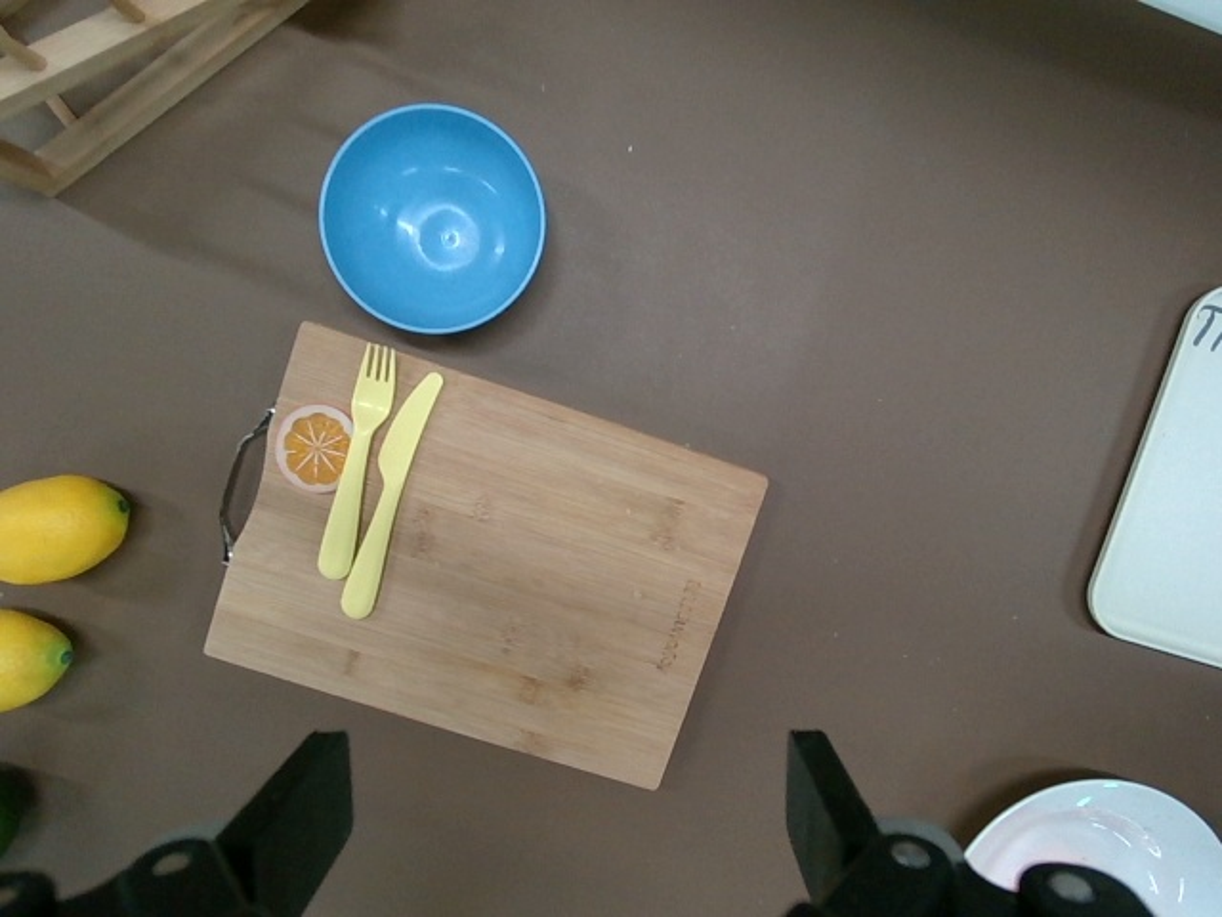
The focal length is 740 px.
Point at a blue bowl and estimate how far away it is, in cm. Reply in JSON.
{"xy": [430, 205], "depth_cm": 48.2}
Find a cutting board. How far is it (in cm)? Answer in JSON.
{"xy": [566, 554], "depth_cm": 50.6}
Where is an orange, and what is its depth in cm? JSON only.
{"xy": [316, 434], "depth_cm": 49.0}
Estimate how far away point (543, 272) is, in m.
0.50
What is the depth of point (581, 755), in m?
0.52
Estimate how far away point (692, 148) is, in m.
0.50
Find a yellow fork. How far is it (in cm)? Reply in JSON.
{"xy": [375, 383], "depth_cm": 48.7}
